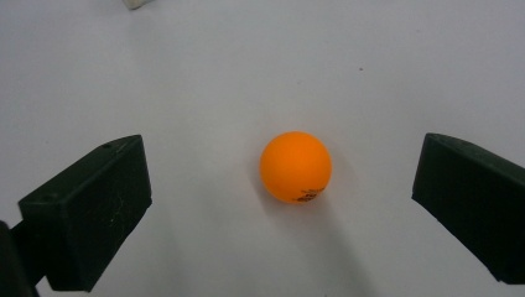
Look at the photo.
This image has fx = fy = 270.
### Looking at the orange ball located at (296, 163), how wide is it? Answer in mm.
37mm.

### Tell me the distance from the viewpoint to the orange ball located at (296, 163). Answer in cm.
13.7cm.

